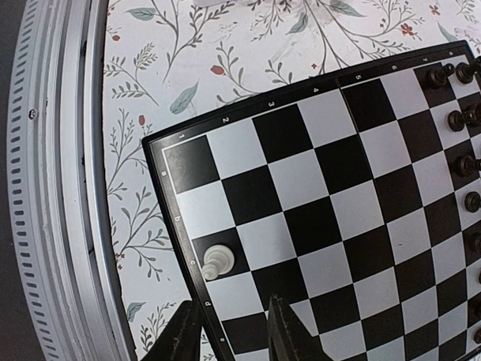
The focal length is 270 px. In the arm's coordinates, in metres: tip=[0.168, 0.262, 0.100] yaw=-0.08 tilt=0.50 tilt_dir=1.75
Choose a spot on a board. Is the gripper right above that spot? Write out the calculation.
Board: at (315, 222)
Where the gripper would land: (248, 258)
Error right in the picture ~ 0.043 m
Error up in the picture ~ 0.023 m
Picture right, in the arm's axes = (cos(yaw), sin(yaw)) = (cos(-0.08), sin(-0.08)) = (0.997, -0.080)
Picture up, in the arm's axes = (-sin(yaw), cos(yaw)) = (0.080, 0.997)
Move = error right * picture right + error up * picture up = 0.043 * (0.997, -0.080) + 0.023 * (0.080, 0.997) = (0.045, 0.019) m
Target = tip + move = (0.168, 0.262) + (0.045, 0.019) = (0.213, 0.281) m
Length of the move = sqrt(0.045**2 + 0.019**2) = 0.049 m
Lined up (within 0.02 m)? 0.049 >= 0.02, so no
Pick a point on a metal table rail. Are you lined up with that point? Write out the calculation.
Metal table rail: at (55, 222)
Where the gripper would land: (248, 258)
Error right in the picture ~ -0.177 m
Error up in the picture ~ 0.015 m
Picture right, in the arm's axes = (cos(yaw), sin(yaw)) = (cos(-0.08), sin(-0.08)) = (0.997, -0.080)
Picture up, in the arm's axes = (-sin(yaw), cos(yaw)) = (0.080, 0.997)
Move = error right * picture right + error up * picture up = -0.177 * (0.997, -0.080) + 0.015 * (0.080, 0.997) = (-0.175, 0.029) m
Target = tip + move = (0.168, 0.262) + (-0.175, 0.029) = (-0.007, 0.291) m
Length of the move = sqrt((-0.175)**2 + 0.029**2) = 0.177 m
Lined up (within 0.02 m)? 0.177 >= 0.02, so no
